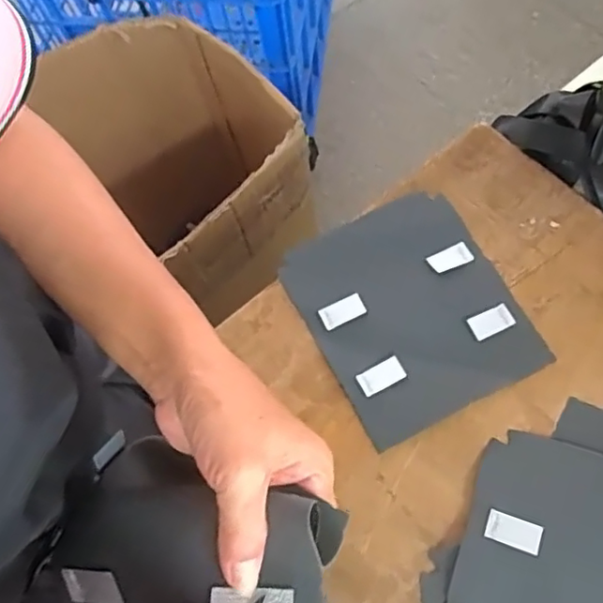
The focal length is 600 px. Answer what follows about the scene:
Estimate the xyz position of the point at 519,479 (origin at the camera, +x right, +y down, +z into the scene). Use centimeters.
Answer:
(16.2, 13.3, 42.7)

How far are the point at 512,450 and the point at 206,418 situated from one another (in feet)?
0.908

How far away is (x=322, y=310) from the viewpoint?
1.664ft

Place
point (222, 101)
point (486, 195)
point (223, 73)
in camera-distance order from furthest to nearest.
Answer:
point (222, 101) → point (223, 73) → point (486, 195)

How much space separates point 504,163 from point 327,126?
1.235 m

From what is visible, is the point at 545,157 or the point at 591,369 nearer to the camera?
the point at 591,369

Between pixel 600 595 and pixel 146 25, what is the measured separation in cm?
99.4

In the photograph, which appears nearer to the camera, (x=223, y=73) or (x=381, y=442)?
(x=381, y=442)

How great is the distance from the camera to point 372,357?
1.574ft

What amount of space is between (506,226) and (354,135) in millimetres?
1251

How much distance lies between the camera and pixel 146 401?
42.9 centimetres

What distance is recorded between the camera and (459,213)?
1.751 ft

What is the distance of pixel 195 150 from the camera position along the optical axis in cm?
121.4

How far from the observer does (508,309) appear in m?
0.486

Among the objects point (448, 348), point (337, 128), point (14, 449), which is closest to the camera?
point (14, 449)

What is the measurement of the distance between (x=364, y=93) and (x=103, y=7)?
87.0 cm

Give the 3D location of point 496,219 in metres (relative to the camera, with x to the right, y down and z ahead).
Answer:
(0.178, -0.074, 0.530)

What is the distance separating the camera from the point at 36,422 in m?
0.258

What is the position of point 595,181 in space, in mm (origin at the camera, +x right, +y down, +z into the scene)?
(273, -111, 531)

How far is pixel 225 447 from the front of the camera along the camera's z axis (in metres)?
0.251

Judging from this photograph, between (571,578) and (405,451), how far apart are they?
14.1 cm

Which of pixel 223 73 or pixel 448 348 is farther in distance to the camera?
pixel 223 73

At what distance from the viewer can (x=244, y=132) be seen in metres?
1.147
